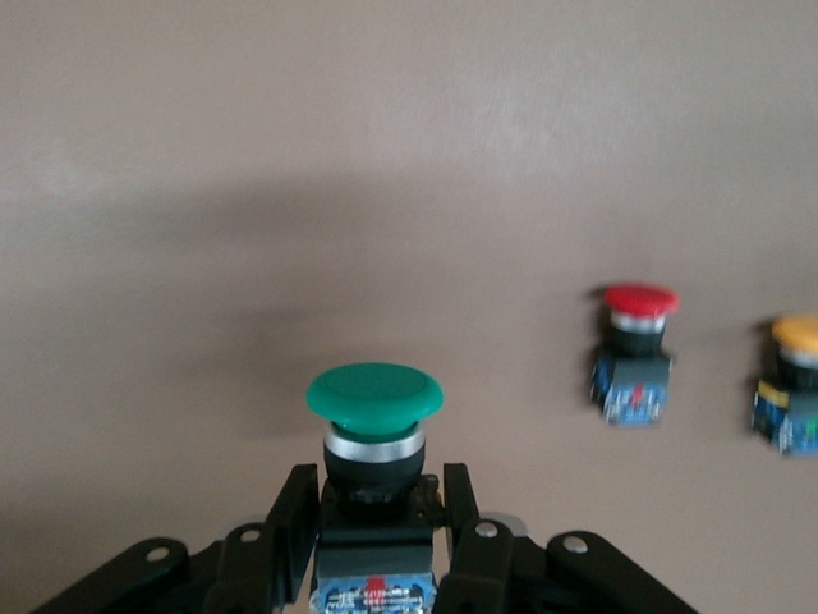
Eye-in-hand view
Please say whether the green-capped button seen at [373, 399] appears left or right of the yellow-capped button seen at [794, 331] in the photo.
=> left
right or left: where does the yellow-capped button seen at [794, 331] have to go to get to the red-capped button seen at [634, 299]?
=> left
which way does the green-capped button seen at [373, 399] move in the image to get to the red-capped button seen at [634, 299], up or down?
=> up
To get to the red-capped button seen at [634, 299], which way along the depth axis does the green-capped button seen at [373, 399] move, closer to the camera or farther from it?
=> farther
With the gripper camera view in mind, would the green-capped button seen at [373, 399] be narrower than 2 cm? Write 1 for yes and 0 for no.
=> 0
